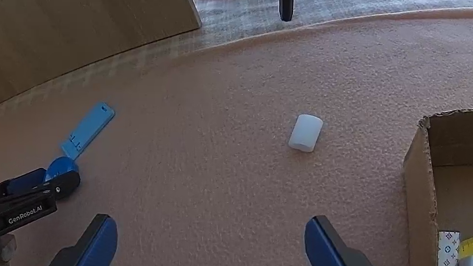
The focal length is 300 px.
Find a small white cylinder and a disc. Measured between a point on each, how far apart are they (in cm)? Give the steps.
Small white cylinder: pixel (306, 133), depth ≈ 23.0 cm
Disc: pixel (60, 167), depth ≈ 31.0 cm
Offset across the image ≈ 25.2 cm
Depth offset = 31.0 − 23.0 = 8.0 cm
Straight-line distance = √(offset across the image² + depth offset²) = √(25.2² + 8.0²) = 26.4 cm
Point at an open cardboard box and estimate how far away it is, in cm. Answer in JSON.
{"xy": [419, 171], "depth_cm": 14.5}
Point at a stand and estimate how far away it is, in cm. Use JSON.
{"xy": [88, 128], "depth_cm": 33.9}
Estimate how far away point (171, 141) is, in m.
0.288
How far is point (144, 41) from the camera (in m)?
0.394
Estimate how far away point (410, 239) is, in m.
0.162
